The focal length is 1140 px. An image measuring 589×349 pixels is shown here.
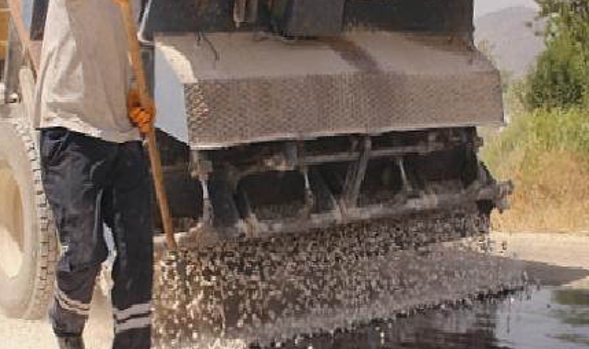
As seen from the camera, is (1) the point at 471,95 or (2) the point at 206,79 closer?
(2) the point at 206,79

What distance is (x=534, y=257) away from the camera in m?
8.48

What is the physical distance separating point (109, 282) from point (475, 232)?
2.42 m

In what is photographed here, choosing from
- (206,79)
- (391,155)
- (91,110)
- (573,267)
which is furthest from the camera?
(573,267)

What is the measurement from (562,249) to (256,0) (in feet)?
12.7

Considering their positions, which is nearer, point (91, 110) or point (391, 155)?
point (91, 110)

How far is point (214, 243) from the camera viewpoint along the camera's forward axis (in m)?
5.63

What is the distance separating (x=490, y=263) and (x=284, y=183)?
2.01 metres

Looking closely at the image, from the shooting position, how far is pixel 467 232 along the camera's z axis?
7.00 metres

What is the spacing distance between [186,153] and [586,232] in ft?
16.0

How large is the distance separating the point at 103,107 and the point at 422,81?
7.85 feet

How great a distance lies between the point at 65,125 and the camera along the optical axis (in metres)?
4.52

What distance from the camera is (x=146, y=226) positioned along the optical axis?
4597 mm

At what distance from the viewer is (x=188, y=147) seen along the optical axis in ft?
19.5

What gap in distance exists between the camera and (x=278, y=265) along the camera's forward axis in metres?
6.11

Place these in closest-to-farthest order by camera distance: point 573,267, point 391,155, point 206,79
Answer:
point 206,79, point 391,155, point 573,267

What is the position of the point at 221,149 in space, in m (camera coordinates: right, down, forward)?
(-0.37, -0.13, 5.79)

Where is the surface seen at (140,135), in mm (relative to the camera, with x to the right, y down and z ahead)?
(-629, -160, 4680)

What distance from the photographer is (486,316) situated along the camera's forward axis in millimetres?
6431

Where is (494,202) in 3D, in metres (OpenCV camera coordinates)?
(1.24, 0.17, 7.10)

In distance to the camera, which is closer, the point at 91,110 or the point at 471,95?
the point at 91,110

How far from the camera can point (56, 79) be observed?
4.58 meters

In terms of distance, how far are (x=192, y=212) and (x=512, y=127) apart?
10.5 meters
